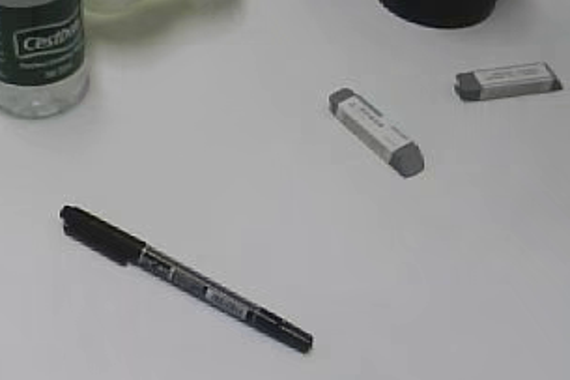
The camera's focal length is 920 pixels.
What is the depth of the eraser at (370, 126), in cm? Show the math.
Real size: about 6.5 cm
Endpoints: (334, 94), (419, 169)
Apparent size = sqrt((419 - 334)^2 + (169 - 94)^2) = 113 px
Depth = focal length * real size / apparent size = 920 * 6.5 / 113 = 52.9 cm
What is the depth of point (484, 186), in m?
0.49
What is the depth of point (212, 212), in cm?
47.4
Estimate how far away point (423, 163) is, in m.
0.50
